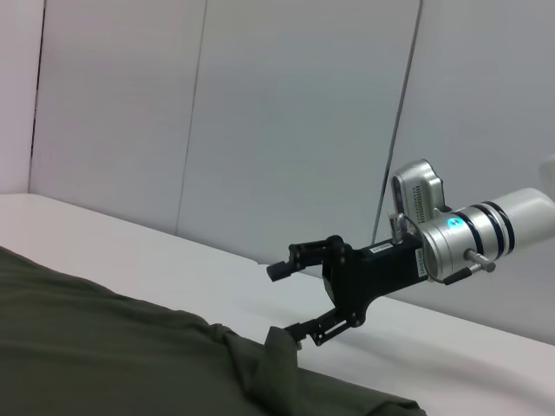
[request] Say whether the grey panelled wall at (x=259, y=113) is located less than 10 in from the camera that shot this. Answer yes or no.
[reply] No
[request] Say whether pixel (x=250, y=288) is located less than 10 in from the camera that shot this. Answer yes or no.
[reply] No
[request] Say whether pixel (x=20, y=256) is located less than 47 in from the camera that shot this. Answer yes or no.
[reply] Yes
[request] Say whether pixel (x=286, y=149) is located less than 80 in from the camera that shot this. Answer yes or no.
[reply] Yes
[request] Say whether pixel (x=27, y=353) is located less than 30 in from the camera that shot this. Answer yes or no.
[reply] Yes
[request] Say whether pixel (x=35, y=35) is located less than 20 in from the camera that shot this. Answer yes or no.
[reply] No
